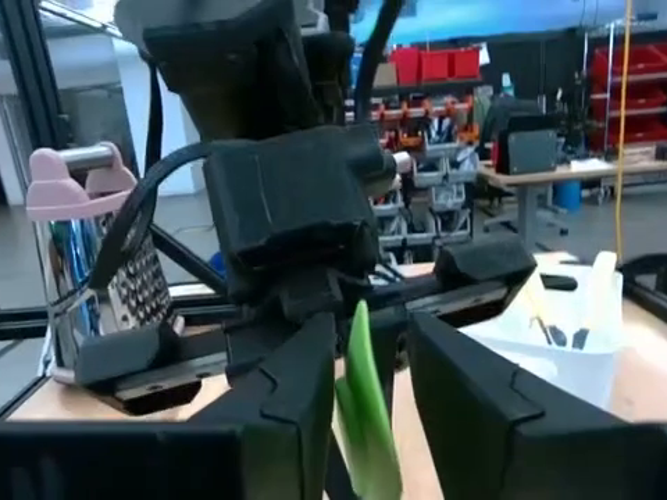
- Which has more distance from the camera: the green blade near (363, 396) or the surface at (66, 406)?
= surface at (66, 406)
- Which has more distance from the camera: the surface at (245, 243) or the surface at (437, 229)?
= surface at (437, 229)
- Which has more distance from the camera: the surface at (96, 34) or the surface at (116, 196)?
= surface at (96, 34)
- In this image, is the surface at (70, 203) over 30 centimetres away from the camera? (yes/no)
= yes
